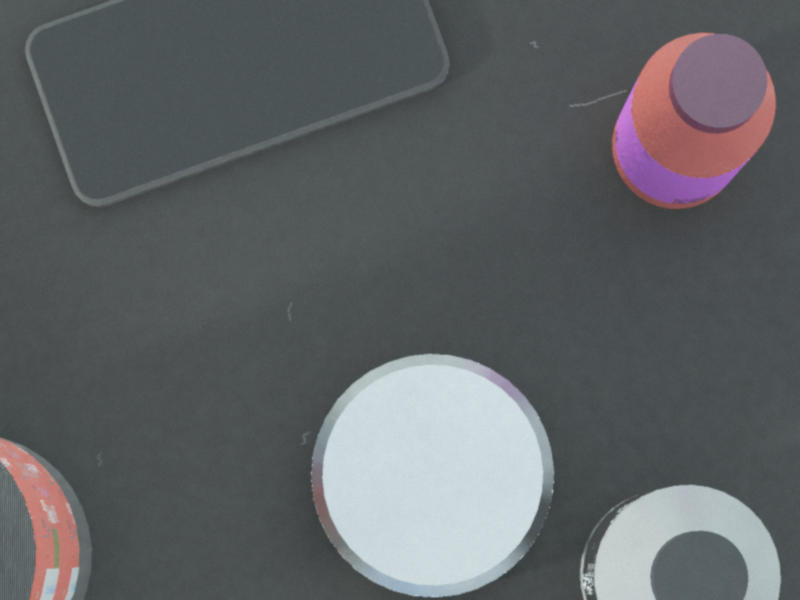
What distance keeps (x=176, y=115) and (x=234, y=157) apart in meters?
0.03

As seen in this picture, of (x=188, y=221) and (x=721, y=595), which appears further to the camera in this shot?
(x=188, y=221)

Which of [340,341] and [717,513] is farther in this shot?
[340,341]

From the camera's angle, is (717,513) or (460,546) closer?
(717,513)

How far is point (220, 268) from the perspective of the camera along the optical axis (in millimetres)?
1016

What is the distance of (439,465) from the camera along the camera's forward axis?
97.5cm

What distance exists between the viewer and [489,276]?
1.02 metres

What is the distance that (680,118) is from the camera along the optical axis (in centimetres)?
89.7

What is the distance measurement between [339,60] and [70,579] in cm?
21.4

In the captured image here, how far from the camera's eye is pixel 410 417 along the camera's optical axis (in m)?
0.98

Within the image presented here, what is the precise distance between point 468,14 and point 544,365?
0.433ft

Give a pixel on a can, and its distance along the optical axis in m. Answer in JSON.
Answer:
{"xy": [432, 475], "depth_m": 0.975}

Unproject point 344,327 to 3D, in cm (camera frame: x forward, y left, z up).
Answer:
(101.4, 2.0, -1.0)

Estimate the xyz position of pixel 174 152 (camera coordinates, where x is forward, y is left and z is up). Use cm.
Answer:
(101.2, 8.2, 5.4)

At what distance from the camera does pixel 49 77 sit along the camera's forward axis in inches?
39.94

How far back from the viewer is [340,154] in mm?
1020

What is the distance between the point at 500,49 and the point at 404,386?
13.5 centimetres

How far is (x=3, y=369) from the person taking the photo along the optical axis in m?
1.01
